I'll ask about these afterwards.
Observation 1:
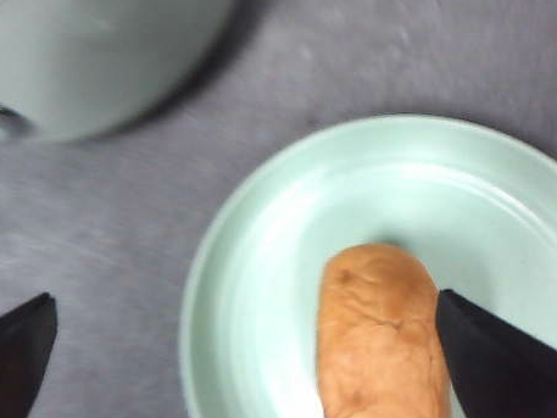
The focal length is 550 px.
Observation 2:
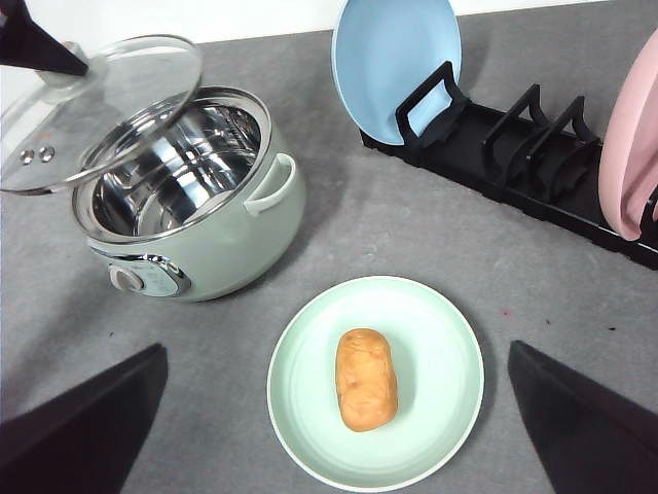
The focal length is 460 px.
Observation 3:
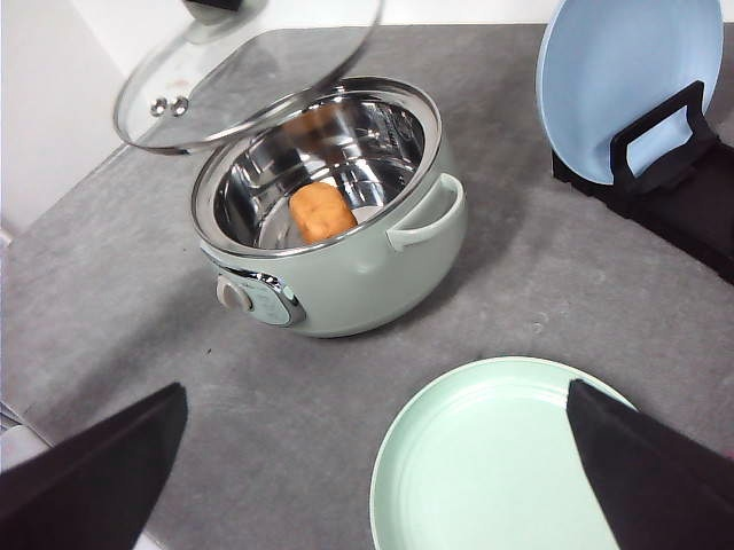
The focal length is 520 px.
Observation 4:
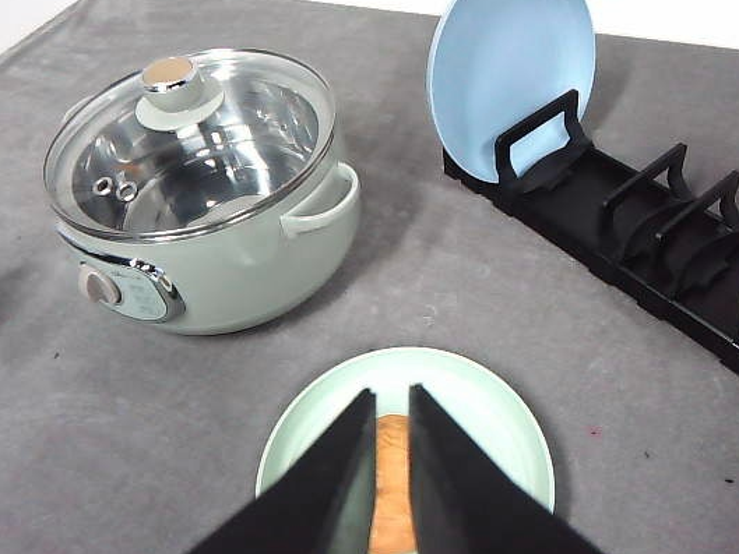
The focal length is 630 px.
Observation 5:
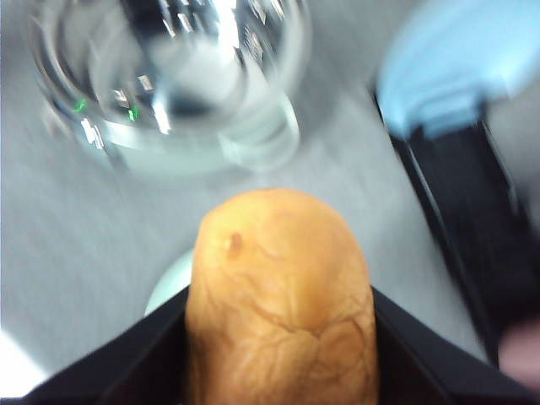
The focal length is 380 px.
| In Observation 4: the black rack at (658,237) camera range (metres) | 0.469 |
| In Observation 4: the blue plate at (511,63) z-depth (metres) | 0.593 |
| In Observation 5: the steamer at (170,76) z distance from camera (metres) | 0.424 |
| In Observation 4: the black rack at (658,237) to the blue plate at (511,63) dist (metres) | 0.229 |
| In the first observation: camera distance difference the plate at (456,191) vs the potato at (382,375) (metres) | 0.049 |
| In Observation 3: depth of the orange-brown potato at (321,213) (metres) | 0.469 |
